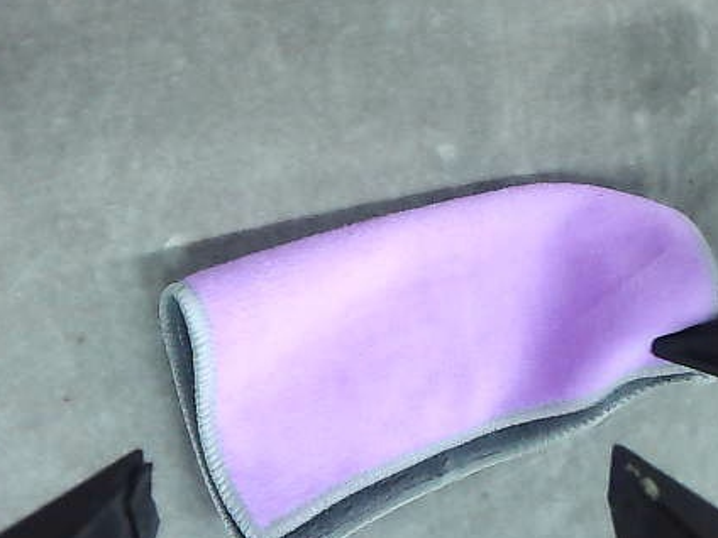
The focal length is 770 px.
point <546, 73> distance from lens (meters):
0.36
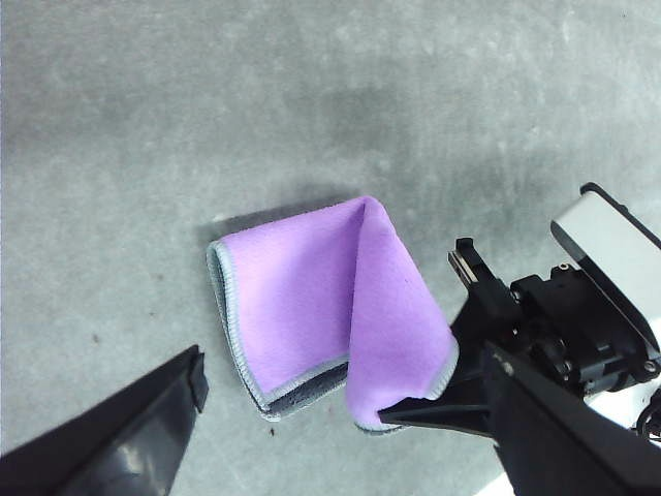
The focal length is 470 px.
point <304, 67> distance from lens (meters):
0.29
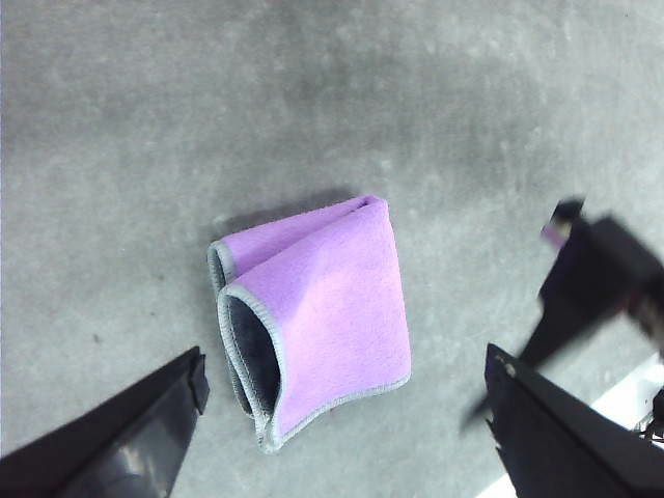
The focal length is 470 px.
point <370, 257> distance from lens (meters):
0.29
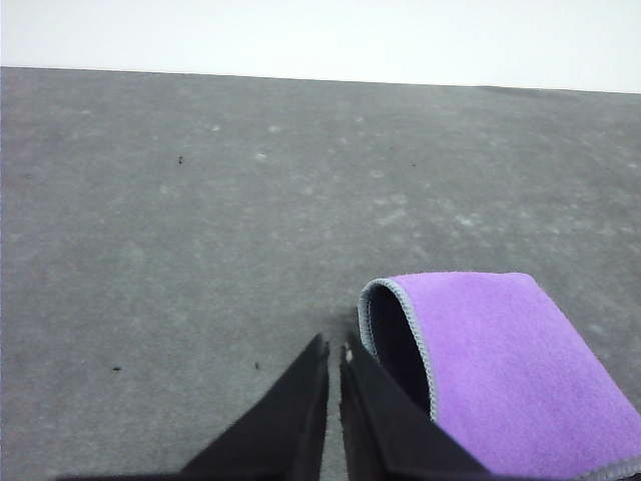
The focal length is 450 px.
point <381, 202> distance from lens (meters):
0.42
